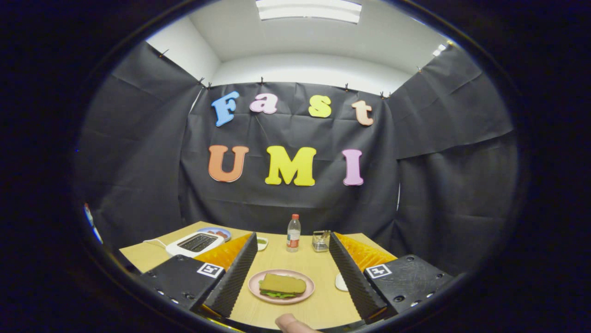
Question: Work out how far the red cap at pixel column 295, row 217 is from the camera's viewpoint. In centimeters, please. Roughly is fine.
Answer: 66

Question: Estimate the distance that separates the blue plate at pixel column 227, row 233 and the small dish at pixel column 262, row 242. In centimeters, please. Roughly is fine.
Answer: 22

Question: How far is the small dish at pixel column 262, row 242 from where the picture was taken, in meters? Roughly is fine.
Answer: 0.70

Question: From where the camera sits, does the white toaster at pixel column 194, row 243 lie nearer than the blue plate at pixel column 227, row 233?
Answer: Yes

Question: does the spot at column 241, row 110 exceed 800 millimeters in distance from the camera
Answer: Yes

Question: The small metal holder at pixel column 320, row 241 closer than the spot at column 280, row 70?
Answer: Yes

